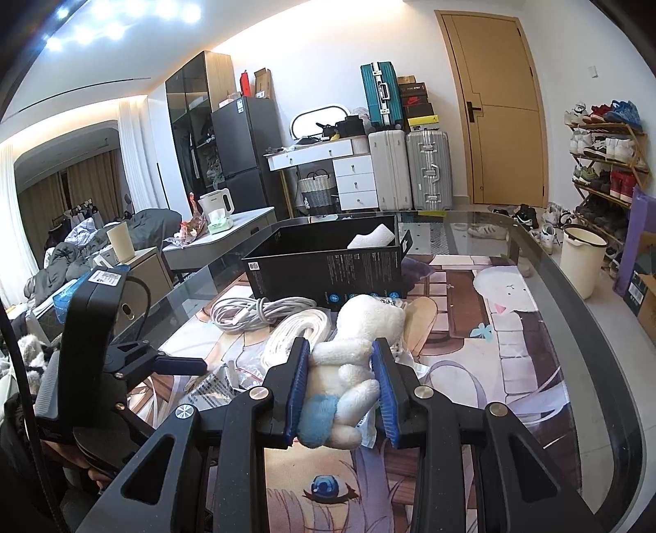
deeper object, the surface at (x=321, y=211) vs the long open black cardboard box at (x=328, y=270) - the surface at (x=321, y=211)
the surface at (x=206, y=178) compared to the surface at (x=459, y=120), nearer - the surface at (x=459, y=120)
dist the surface at (x=262, y=265) to the surface at (x=285, y=121) - 2.74 meters
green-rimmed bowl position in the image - green-rimmed bowl not visible
